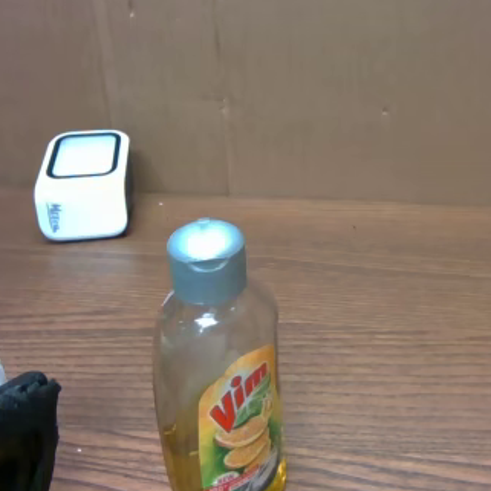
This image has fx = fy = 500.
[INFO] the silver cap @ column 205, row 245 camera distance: 19.5 centimeters
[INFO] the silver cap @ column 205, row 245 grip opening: 3.0 centimeters
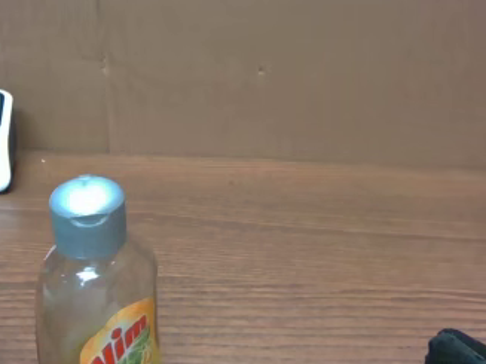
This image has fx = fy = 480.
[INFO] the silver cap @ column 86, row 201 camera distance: 19.4 centimeters
